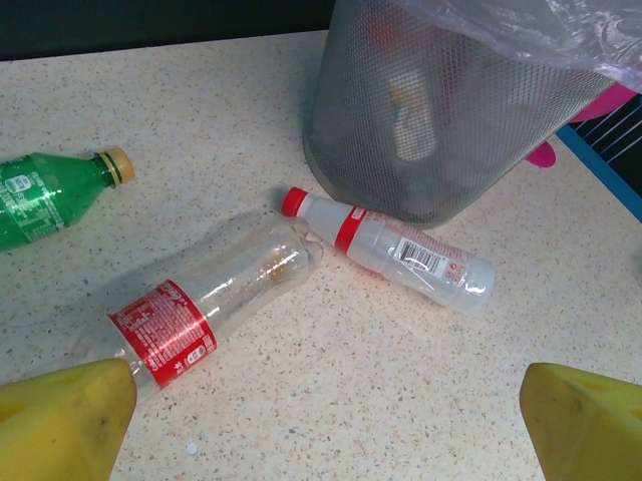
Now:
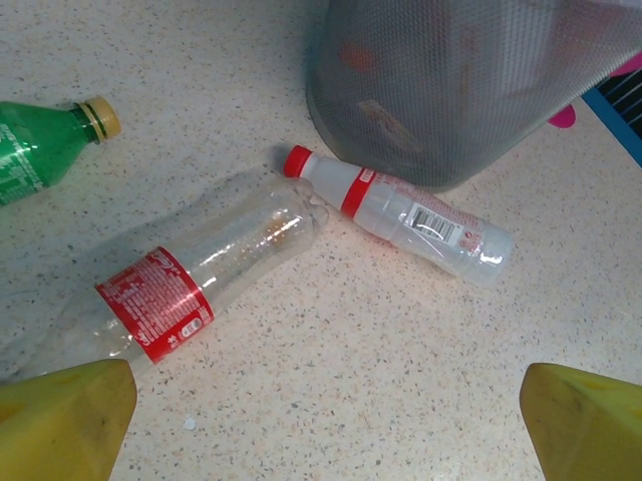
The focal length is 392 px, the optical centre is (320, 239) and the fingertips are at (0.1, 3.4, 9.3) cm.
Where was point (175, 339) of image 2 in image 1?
[181, 365]
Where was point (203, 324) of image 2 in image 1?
[206, 351]
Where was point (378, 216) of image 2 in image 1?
[369, 251]
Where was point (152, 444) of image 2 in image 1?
[156, 468]
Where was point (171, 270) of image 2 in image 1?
[178, 300]
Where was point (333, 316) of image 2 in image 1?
[328, 345]
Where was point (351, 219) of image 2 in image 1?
[345, 254]
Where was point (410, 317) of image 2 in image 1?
[403, 345]
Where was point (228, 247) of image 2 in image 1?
[230, 280]
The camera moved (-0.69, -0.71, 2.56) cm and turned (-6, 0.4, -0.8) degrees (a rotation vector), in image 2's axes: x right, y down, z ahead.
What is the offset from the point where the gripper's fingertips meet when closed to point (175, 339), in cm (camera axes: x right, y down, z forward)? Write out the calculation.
In image 1: (181, 365)
Lens distortion: small
With the camera's turn undone = (181, 365) rotated by (6, -0.4, 0.8) degrees = (180, 319)
Parallax in y = 319 - 339 = -20 px
Pixels from centre = 319 - 239 = 80 px
Depth = (focal length · move down - pixels from centre · move ahead) / parallax = (392 · (-0.71) - 80 · 2.56) / (-20) = (-278.32 - 204.8) / (-20) = -483.12 / (-20) = 24.2 cm
Right of the camera = (x - centre x) · depth / focal length = (175 - 320) · 24.2 / 392 = -9.0 cm
Down from the camera = (y - centre y) · depth / focal length = (339 - 239) · 24.2 / 392 = 6.2 cm
From the fingertips = (right, down, depth) - fingertips = (-9.0, 6.2, 24.2) - (0.1, 3.4, 9.3) = (-9.1, 2.8, 14.9) cm
If I closed now, would that point be between the fingertips? no
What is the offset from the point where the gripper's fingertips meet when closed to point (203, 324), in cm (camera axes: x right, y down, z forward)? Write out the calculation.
In image 1: (206, 351)
Lens distortion: small
With the camera's turn undone = (206, 351) rotated by (6, -0.4, 0.8) degrees = (205, 306)
Parallax in y = 306 - 324 = -18 px
Pixels from centre = 306 - 239 = 67 px
Depth = (focal length · move down - pixels from centre · move ahead) / parallax = (392 · (-0.71) - 67 · 2.56) / (-18) = (-278.32 - 171.52) / (-18) = -449.84 / (-18) = 25.0 cm
Right of the camera = (x - centre x) · depth / focal length = (203 - 320) · 25.0 / 392 = -7.5 cm
Down from the camera = (y - centre y) · depth / focal length = (324 - 239) · 25.0 / 392 = 5.4 cm
From the fingertips = (right, down, depth) - fingertips = (-7.5, 5.4, 25.0) - (0.1, 3.4, 9.3) = (-7.6, 2.0, 15.7) cm
If I closed now, would that point be between the fingertips? no
